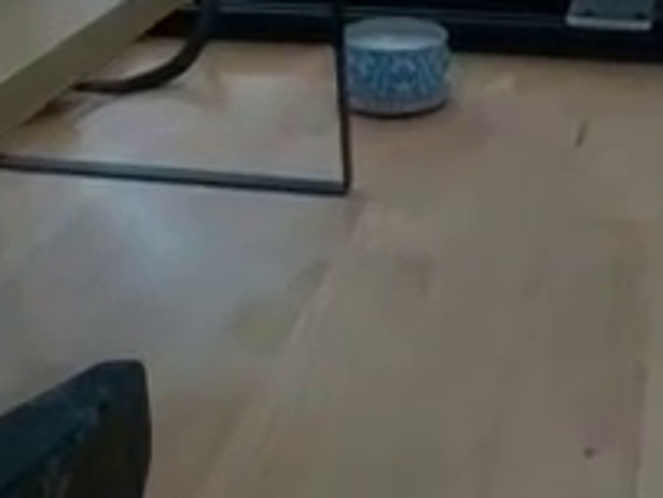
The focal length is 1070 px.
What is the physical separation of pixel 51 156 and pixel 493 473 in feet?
1.053

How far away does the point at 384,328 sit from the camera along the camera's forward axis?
1.343 ft

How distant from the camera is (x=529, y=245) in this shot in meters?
0.453

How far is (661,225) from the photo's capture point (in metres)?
0.459

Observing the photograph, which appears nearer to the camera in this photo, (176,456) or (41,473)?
(41,473)

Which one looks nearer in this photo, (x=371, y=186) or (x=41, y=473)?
(x=41, y=473)

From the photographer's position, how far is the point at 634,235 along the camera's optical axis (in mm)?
455

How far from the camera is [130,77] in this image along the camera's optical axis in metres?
0.649

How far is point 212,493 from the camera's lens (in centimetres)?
33.8

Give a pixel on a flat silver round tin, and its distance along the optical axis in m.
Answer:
(397, 67), 0.571 m

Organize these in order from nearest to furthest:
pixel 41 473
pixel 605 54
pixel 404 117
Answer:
pixel 41 473 → pixel 404 117 → pixel 605 54

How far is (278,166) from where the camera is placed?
0.537m

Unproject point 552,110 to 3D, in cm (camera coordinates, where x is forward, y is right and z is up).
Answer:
(57.2, 12.0, 7.5)

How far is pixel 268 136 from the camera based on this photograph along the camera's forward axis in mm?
571

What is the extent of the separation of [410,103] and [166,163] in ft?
0.439

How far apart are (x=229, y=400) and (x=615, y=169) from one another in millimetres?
235

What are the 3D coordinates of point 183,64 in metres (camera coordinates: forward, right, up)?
(0.662, -0.090, 0.114)

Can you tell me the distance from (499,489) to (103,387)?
0.250 m
